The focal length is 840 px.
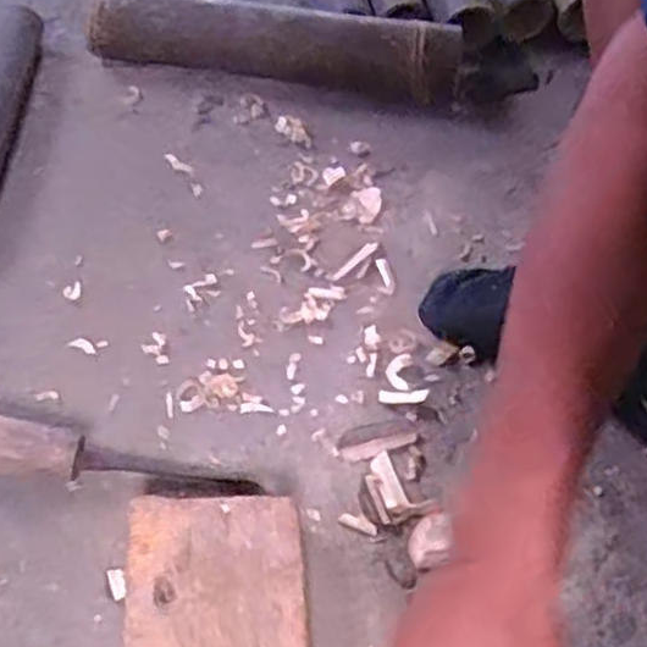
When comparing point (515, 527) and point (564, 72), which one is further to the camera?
point (564, 72)

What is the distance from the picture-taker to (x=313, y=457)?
648 millimetres

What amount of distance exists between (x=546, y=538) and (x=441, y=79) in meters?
0.570

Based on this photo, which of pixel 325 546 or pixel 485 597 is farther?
pixel 325 546

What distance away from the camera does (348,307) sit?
71.7 cm

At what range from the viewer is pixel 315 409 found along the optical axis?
0.667 meters

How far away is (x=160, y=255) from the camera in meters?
0.753

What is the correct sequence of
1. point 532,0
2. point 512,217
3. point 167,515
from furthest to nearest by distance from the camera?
point 532,0, point 512,217, point 167,515

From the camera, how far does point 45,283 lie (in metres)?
0.740

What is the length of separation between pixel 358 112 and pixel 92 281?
313mm

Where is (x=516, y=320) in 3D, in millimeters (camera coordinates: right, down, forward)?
(91, -2, 394)

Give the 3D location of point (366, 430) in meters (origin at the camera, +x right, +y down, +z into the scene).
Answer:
(0.034, 0.082, 0.656)

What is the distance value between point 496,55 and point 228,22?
0.276 meters

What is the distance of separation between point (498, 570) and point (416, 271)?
384 millimetres

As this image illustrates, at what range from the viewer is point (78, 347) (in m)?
0.701

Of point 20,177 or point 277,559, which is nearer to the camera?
point 277,559

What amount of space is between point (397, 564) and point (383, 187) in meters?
0.351

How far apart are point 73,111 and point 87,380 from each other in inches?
12.70

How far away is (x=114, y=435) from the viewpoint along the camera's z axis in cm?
66.0

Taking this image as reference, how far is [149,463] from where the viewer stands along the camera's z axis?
0.640 m

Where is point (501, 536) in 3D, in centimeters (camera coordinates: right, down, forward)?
(8.0, 9.5, 38.6)

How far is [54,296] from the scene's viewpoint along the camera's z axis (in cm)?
73.1

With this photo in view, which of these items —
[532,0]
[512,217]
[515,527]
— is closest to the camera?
[515,527]
